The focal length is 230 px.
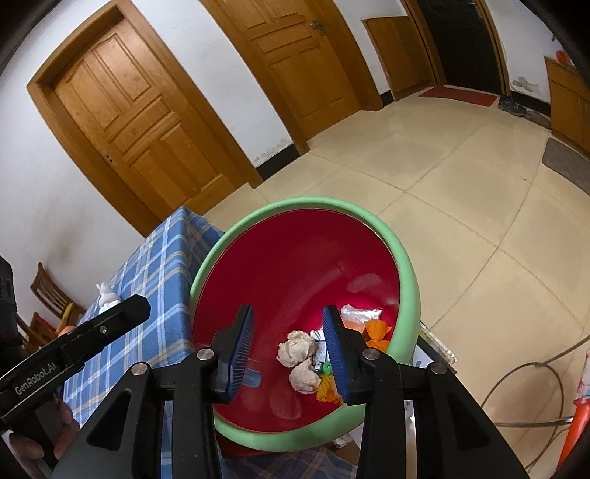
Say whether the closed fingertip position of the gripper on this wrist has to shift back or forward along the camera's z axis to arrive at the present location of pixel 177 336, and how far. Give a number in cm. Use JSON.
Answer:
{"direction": "forward", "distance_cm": 6.0}

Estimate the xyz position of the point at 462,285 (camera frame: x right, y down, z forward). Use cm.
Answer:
(53.6, 10.1, 55.5)

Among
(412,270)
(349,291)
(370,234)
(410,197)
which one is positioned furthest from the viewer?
(410,197)

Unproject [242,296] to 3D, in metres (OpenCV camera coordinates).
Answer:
(-0.066, 0.061, 0.305)

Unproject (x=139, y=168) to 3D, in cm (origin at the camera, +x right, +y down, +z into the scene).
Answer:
(-115.2, -64.0, 137.9)

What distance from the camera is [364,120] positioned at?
161.8cm

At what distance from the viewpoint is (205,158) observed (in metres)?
1.567

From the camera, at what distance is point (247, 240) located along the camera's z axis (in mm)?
277

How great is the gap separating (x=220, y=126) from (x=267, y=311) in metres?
1.399

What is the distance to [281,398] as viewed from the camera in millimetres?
277

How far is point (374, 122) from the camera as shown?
4.970 feet

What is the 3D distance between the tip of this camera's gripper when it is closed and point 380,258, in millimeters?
121

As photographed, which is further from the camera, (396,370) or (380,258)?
(380,258)

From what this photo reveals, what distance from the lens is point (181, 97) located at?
122.3 cm

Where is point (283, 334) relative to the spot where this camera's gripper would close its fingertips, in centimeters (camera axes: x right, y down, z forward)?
(-1.2, 10.3, 24.1)

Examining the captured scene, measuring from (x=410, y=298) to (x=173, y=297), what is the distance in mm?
233

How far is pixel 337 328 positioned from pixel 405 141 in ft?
4.840

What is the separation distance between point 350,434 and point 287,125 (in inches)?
67.64

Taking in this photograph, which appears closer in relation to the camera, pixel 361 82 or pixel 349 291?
pixel 349 291

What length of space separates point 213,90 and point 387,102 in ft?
5.047

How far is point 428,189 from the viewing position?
2.821 feet

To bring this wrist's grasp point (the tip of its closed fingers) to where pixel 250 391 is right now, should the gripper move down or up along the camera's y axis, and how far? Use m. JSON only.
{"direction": "down", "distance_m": 0.139}

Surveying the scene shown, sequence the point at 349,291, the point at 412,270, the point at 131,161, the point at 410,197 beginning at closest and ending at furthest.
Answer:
1. the point at 412,270
2. the point at 349,291
3. the point at 410,197
4. the point at 131,161

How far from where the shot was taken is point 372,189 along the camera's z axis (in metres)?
1.035

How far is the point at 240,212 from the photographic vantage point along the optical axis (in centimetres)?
150.5

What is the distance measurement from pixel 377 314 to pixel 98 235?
1.853m
